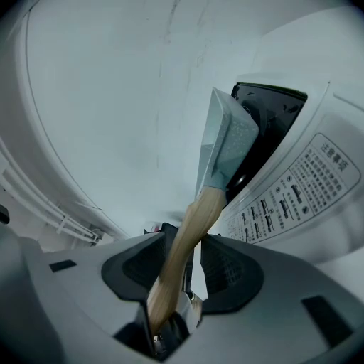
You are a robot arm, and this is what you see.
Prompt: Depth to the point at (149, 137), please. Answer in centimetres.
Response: 49.4 centimetres

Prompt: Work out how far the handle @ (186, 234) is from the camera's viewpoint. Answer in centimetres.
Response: 9.9 centimetres

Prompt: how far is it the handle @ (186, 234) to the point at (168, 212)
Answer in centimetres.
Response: 100.4 centimetres

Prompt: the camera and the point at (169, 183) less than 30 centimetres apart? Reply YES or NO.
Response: NO

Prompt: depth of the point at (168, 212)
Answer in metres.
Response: 1.059 metres

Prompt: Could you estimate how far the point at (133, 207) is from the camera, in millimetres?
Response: 1075 millimetres

